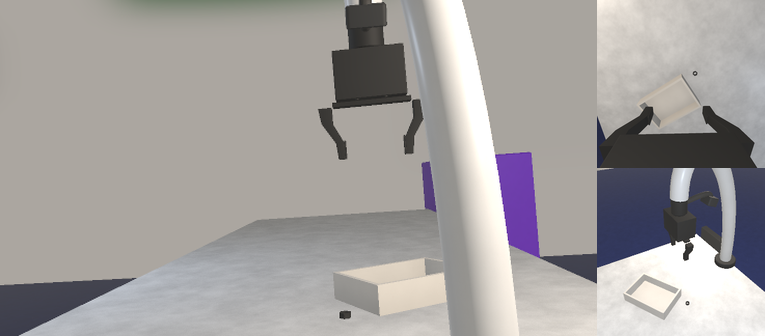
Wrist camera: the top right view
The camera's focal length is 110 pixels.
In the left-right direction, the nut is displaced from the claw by 0.053 meters right.
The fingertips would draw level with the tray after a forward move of 0.193 meters.
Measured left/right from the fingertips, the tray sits 0.025 meters left.
